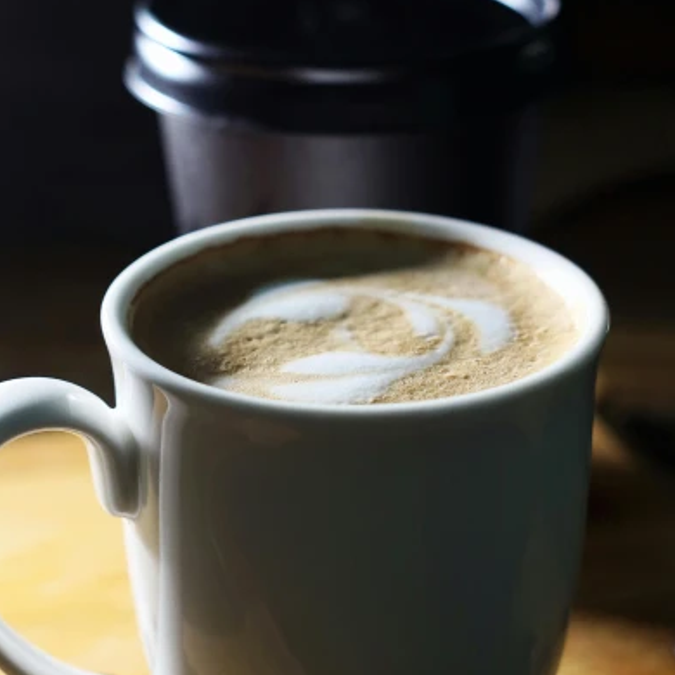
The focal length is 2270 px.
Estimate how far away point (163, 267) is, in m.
0.404
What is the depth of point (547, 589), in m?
0.379
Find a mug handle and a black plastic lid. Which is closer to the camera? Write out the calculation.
Mug handle: pixel (111, 490), depth ≈ 37.4 cm
Black plastic lid: pixel (343, 40), depth ≈ 52.0 cm
Compare the depths: 37.4 < 52.0
Closer to the camera: mug handle
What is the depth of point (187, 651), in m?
0.377
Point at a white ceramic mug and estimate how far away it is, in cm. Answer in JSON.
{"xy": [317, 570], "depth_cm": 35.8}
